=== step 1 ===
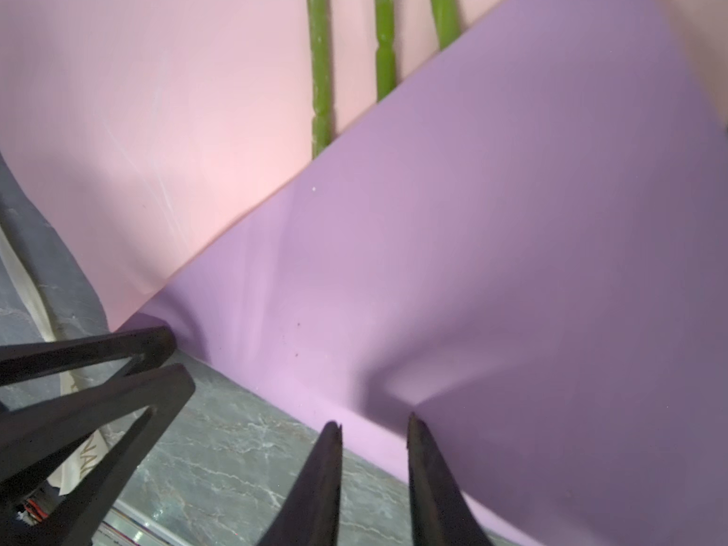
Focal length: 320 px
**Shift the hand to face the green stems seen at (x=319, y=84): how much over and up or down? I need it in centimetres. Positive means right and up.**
(-1.3, +8.8)

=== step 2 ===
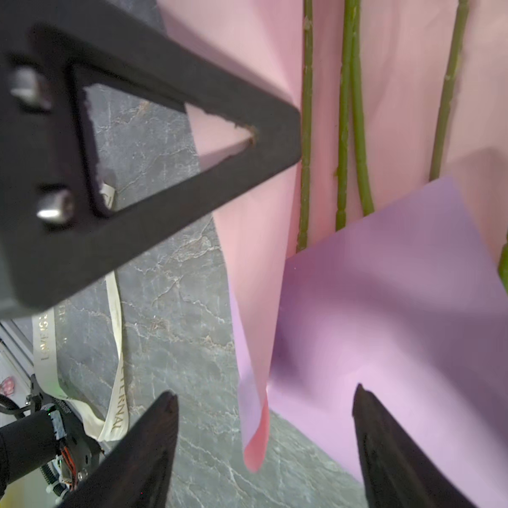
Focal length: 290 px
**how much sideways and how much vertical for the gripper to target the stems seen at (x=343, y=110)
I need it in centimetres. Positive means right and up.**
(+4.2, +7.9)

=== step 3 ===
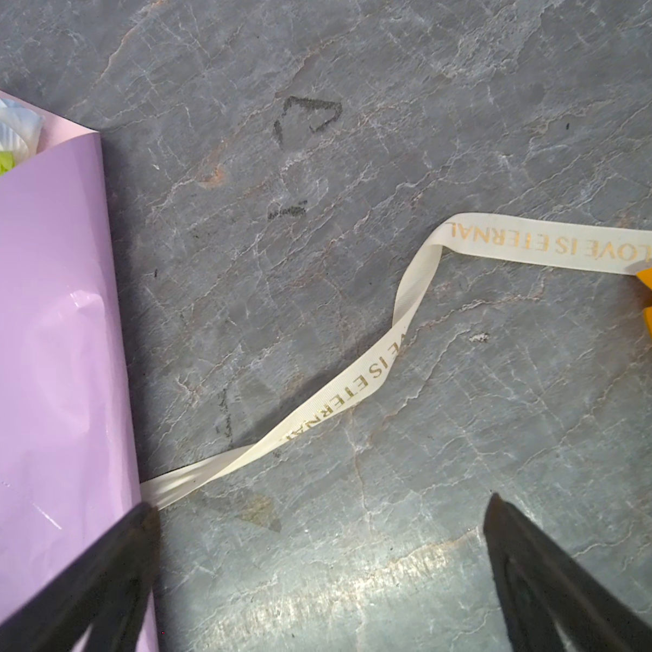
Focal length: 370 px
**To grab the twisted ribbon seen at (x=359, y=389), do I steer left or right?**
right

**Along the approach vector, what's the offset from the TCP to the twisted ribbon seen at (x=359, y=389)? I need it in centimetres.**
11.2

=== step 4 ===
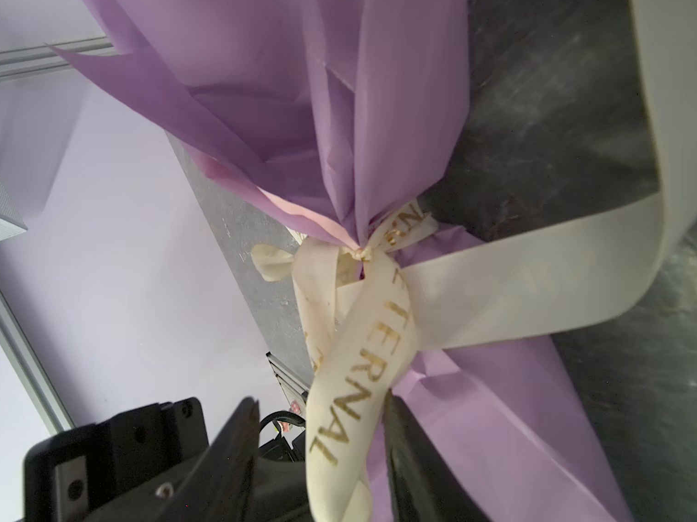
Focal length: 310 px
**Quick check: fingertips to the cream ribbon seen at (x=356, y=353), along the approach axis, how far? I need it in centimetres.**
0.7

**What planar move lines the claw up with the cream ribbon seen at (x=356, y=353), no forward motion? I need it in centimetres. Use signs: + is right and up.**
(+1.2, +1.7)

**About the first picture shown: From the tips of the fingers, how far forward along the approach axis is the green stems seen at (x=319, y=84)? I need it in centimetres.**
3.6

